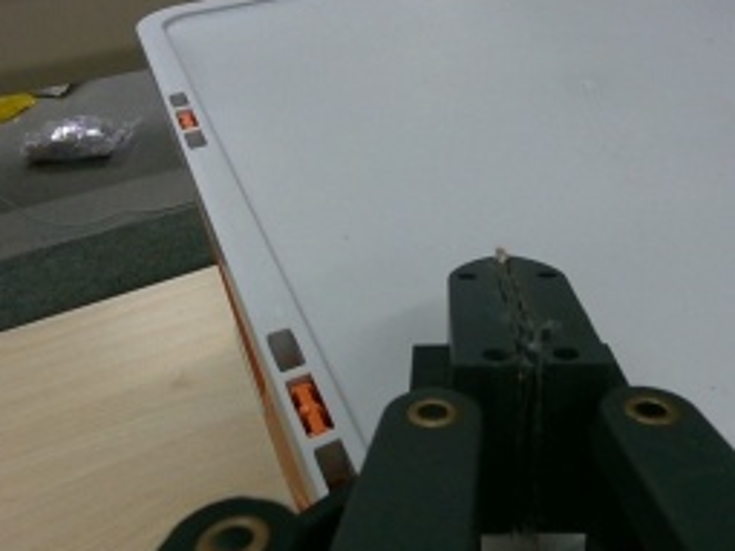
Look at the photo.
In this image, is pixel (641, 261) over 6.4 cm away from the camera? Answer yes or no.
Answer:
Yes.
In this image, is the white lid at (649, 139) over 9.9 cm away from the camera? Answer yes or no.
Answer:
Yes.
In this image, is pixel (266, 168) over 20 cm away from the camera? Answer yes or no.
Answer:
No.
In this image, is pixel (448, 56) over 10 cm away from the camera? Answer yes or no.
Answer:
Yes.
